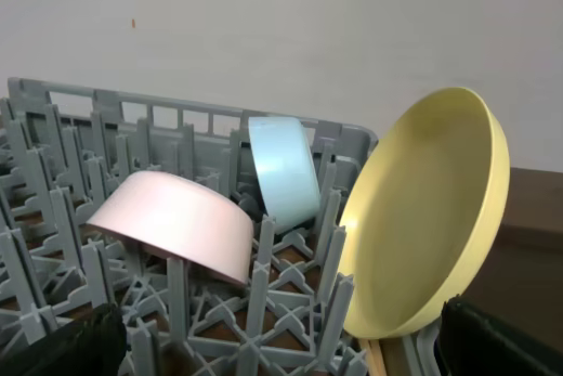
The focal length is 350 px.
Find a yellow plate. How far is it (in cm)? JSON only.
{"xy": [427, 218], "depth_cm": 25.0}
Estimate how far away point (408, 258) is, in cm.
25.5
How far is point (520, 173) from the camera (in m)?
0.629
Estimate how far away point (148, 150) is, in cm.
43.7
